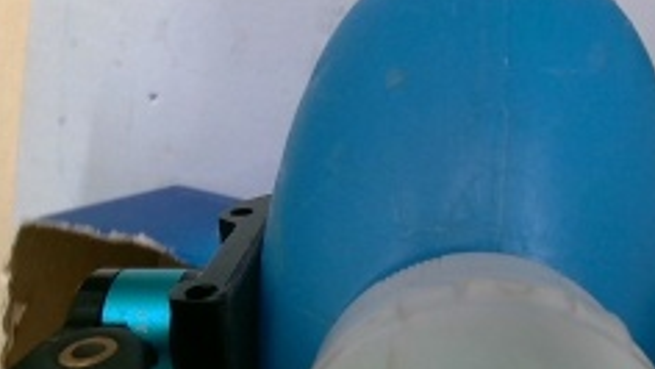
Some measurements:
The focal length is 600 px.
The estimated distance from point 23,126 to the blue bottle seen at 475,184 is 44.6 cm.
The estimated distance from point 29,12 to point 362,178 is 43.4 cm.
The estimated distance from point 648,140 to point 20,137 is 45.8 cm.
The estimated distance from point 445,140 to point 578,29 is 2.7 cm.
